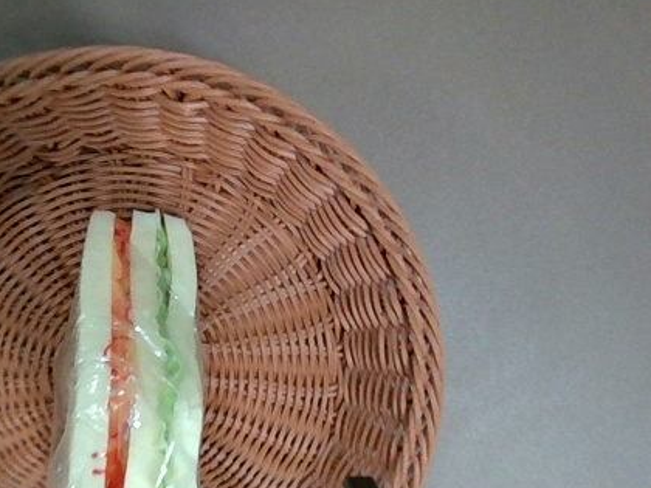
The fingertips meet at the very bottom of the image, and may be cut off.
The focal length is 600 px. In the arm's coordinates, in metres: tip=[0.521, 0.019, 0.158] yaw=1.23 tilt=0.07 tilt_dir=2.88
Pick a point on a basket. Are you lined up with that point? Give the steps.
Basket: pixel (334, 219)
Spot straight below the gripper: (222, 363)
Offset right in the picture ≈ 0.053 m
Offset up in the picture ≈ 0.072 m
Picture right, in the arm's axes = (cos(yaw), sin(yaw)) = (cos(1.23), sin(1.23)) = (0.334, 0.942)
Picture up, in the arm's axes = (-sin(yaw), cos(yaw)) = (-0.942, 0.334)
Move = offset right * picture right + offset up * picture up = 0.053 * (0.334, 0.942) + 0.072 * (-0.942, 0.334) = (-0.050, 0.074) m
New position = tip + move = (0.521, 0.019) + (-0.050, 0.074) = (0.471, 0.093) m
Distance to move = sqrt((-0.050)^2 + 0.074^2) = 0.089 m
Lined up (within 0.02 m)? 0.089 >= 0.02, so no
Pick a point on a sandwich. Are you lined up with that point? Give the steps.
Sandwich: pixel (135, 391)
Spot straight below the gripper: (222, 363)
Offset right in the picture ≈ -0.030 m
Offset up in the picture ≈ 0.009 m, ignoring height (the point only appears below the landing spot because of the viewpoint)
Picture right, in the arm's axes = (cos(yaw), sin(yaw)) = (cos(1.23), sin(1.23)) = (0.334, 0.942)
Picture up, in the arm's axes = (-sin(yaw), cos(yaw)) = (-0.942, 0.334)
Move = offset right * picture right + offset up * picture up = -0.030 * (0.334, 0.942) + 0.009 * (-0.942, 0.334) = (-0.018, -0.025) m
New position = tip + move = (0.521, 0.019) + (-0.018, -0.025) = (0.503, -0.006) m
Distance to move = sqrt((-0.018)^2 + (-0.025)^2) = 0.031 m
Lined up (within 0.02 m)? 0.031 >= 0.02, so no
